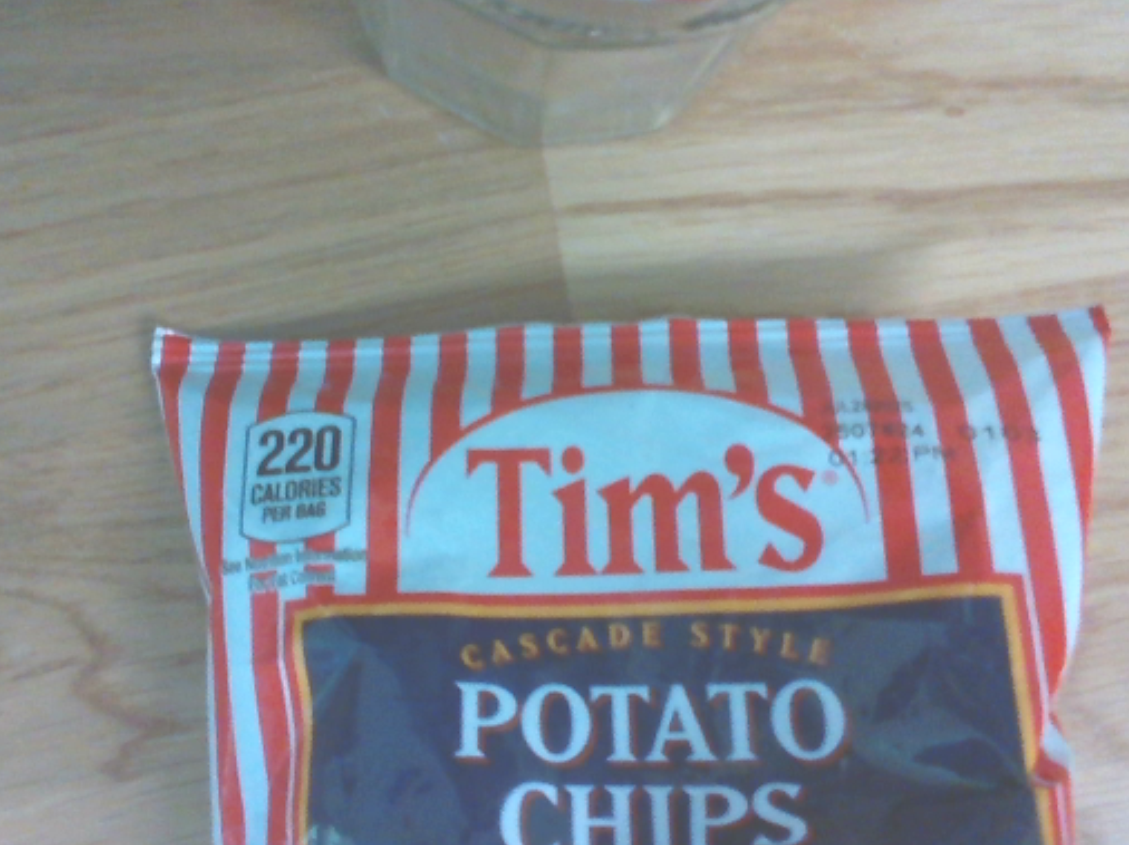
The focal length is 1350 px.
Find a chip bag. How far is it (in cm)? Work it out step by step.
Location: (643, 645)
Edges: (210, 639), (1074, 639)
Size in pixels = 1074 - 210 = 864 px
Real size ≈ 10.6 cm
Depth = focal length × real size / size in pixels = 1350 × 10.6 / 864 = 16.6 cm
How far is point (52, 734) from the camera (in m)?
0.198
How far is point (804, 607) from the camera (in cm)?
15.9
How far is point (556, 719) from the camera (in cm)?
15.7
